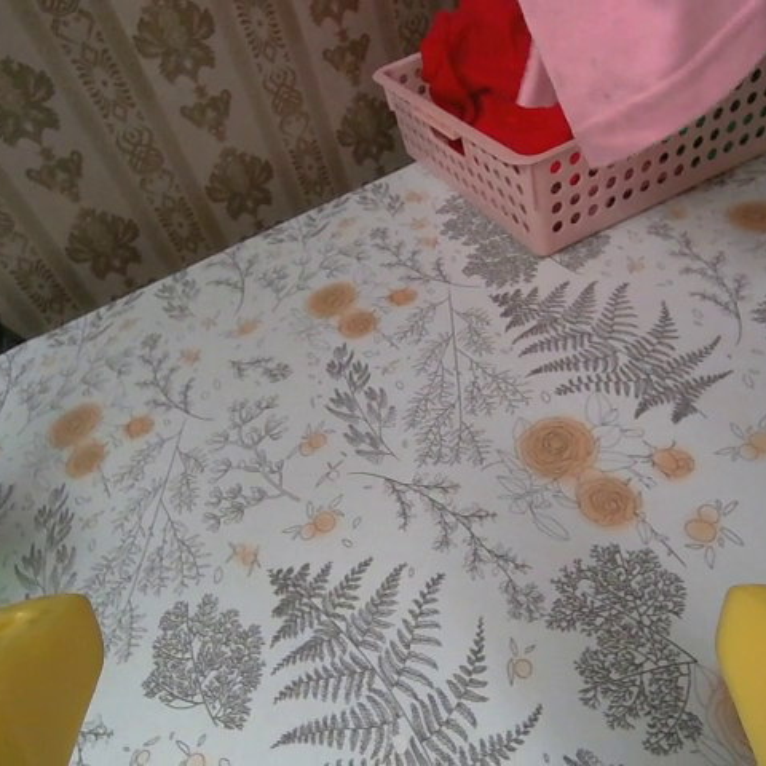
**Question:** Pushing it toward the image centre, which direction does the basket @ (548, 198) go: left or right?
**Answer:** Left.

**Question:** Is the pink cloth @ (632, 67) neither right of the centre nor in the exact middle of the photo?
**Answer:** No.

